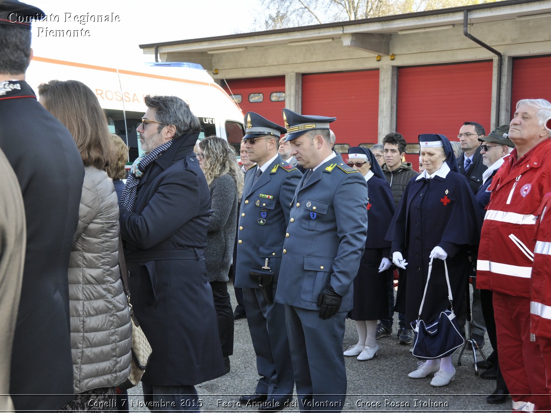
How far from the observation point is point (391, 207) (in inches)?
225

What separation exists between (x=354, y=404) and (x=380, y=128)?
1023cm

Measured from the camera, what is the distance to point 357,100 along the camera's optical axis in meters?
14.3

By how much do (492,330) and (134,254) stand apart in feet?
10.4

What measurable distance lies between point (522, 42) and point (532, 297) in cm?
1007

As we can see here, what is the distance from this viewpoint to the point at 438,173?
4.91 meters

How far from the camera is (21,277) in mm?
1254

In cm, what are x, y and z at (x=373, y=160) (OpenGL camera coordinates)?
(100, 47, -589)

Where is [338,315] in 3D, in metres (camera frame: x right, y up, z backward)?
(0.39, -0.68, -3.61)

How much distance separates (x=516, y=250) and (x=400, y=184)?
9.73ft

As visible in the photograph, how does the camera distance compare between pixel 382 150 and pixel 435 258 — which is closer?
pixel 435 258

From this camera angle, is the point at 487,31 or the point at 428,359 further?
the point at 487,31

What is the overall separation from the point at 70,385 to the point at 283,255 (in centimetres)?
210

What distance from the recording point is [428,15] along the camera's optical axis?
11.2 meters

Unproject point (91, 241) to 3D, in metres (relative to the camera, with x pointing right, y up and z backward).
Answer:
(-0.74, -0.14, -2.32)

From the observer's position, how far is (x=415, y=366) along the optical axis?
525 centimetres

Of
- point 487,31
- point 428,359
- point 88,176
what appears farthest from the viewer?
point 487,31

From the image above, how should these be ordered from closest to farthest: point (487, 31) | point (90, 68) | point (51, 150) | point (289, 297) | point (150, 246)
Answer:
point (51, 150) < point (150, 246) < point (289, 297) < point (90, 68) < point (487, 31)

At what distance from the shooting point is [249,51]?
15422 mm

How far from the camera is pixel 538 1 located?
10.0 meters

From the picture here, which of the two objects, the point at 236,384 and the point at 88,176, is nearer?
the point at 88,176

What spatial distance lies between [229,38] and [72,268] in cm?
1227

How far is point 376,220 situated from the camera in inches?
223
